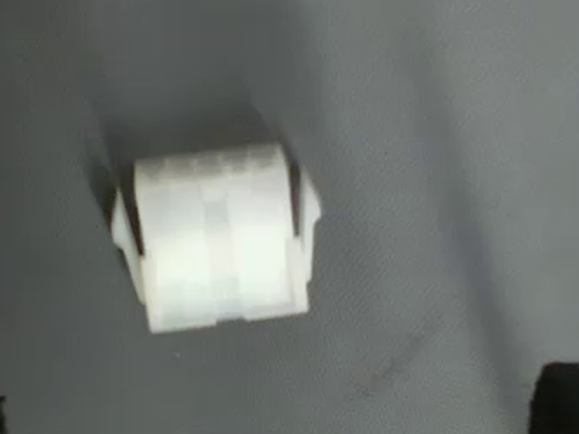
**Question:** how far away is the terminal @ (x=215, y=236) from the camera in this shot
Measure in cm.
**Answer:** 16 cm.

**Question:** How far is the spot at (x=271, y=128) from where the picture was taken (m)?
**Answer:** Around 0.16 m.

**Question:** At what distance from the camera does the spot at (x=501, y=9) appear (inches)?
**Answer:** Looks like 6 in.

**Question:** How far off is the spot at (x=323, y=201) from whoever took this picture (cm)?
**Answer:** Roughly 17 cm from the viewpoint.

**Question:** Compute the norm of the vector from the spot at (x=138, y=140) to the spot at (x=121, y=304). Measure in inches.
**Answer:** Looks like 1 in.

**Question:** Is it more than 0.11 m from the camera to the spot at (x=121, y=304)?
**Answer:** yes

